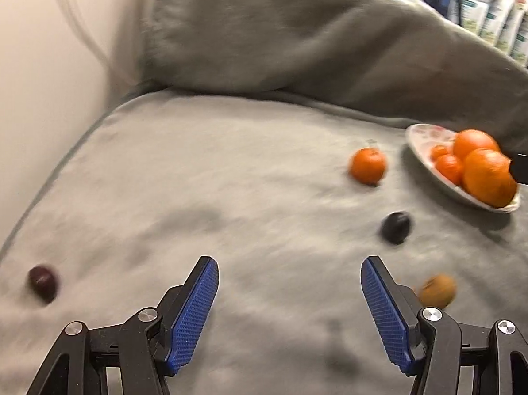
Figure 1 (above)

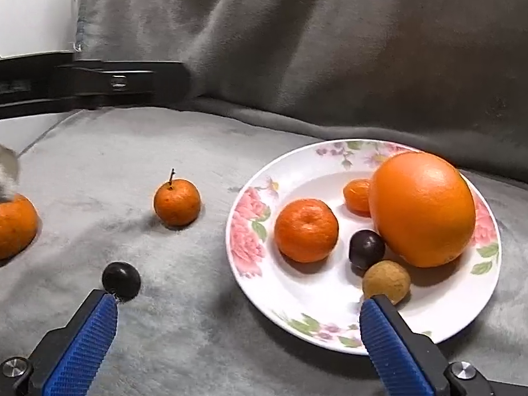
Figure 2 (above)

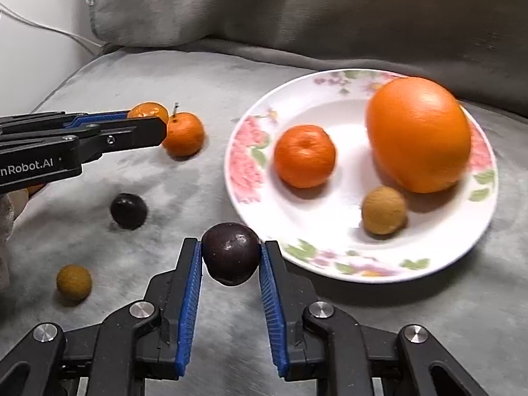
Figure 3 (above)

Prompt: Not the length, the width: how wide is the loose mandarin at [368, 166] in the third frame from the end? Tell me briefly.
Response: Around 3.7 cm, I'd say.

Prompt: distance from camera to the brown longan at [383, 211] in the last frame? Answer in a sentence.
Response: That's 15.4 cm.

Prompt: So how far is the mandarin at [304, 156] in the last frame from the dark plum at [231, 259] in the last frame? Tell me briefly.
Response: Looks like 9.5 cm.

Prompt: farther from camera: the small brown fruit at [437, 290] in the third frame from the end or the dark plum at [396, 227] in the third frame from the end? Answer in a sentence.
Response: The dark plum sits farther back.

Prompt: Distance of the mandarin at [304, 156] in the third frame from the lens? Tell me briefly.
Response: Somewhere near 18.4 cm.

